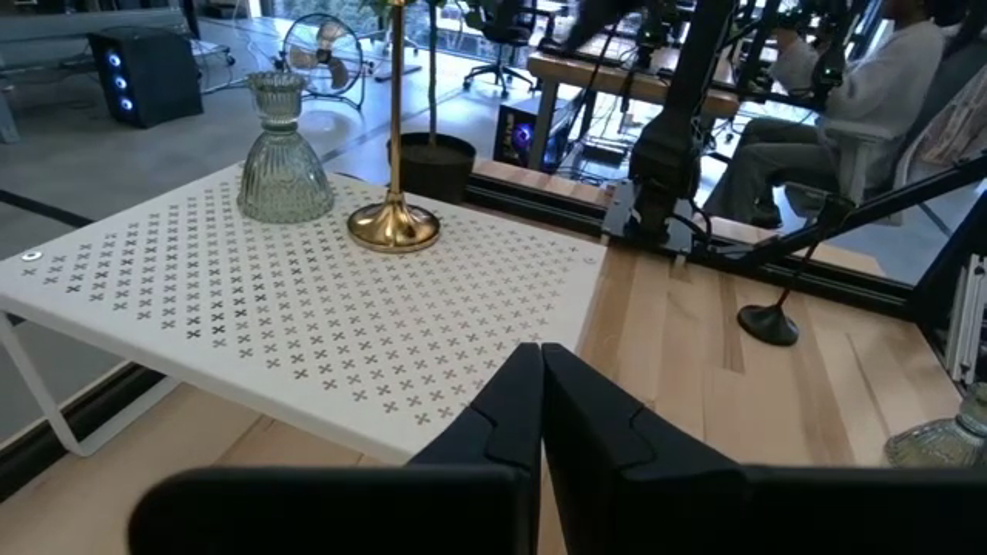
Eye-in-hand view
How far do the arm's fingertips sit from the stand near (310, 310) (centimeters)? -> 20.9
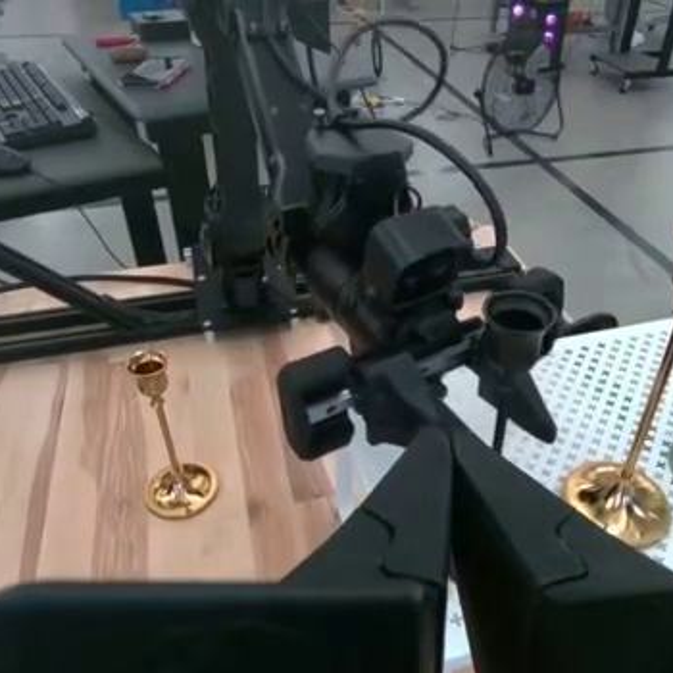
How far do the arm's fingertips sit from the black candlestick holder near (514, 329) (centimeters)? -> 26.3
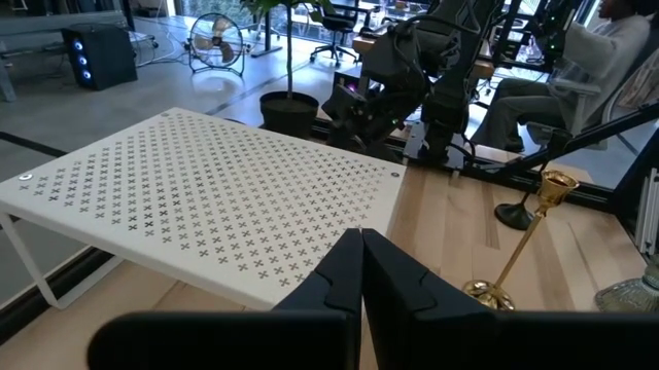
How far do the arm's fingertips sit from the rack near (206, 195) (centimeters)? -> 22.9
